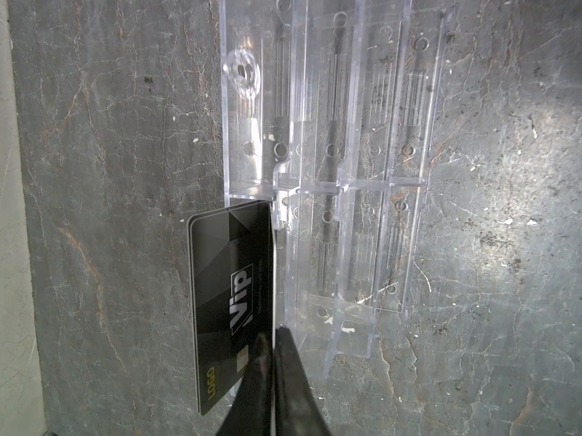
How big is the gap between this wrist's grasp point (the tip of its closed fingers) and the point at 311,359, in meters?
0.158

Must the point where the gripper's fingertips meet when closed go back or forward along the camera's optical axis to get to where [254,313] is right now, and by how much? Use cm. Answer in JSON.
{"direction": "forward", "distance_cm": 3.2}

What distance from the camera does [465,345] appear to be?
0.199 metres

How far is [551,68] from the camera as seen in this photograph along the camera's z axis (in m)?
0.149

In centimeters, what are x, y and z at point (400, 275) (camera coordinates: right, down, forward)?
(8.3, 4.1, 19.7)

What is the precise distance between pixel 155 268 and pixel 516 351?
312 millimetres

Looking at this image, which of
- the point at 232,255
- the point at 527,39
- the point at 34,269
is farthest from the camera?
the point at 34,269

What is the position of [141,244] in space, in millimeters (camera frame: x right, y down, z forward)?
(-156, 26, 245)

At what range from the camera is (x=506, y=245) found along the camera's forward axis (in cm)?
17.7

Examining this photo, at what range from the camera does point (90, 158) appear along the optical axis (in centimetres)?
23.4

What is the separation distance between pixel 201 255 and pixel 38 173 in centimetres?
30.2

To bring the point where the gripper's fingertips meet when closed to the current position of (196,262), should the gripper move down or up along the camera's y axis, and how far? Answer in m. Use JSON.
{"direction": "up", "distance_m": 0.030}

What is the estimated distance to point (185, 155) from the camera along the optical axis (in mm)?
211

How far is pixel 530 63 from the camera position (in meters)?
0.150

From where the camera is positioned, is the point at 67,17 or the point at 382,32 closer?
the point at 382,32

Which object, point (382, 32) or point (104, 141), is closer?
point (382, 32)

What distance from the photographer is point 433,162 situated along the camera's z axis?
173mm

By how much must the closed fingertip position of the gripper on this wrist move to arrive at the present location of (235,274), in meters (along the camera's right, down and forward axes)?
(-0.018, -0.022, 0.017)

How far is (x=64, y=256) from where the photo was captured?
27.4 cm

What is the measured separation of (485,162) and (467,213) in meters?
0.033

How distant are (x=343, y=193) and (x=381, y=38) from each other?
0.099m

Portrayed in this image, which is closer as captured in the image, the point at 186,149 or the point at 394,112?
the point at 394,112

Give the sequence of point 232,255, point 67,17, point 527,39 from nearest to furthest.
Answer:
point 232,255, point 527,39, point 67,17

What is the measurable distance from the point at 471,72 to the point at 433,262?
0.392 ft

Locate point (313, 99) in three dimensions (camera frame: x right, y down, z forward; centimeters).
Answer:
(1.6, -8.2, 17.8)

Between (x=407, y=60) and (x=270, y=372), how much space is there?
0.184 meters

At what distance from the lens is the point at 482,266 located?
0.600ft
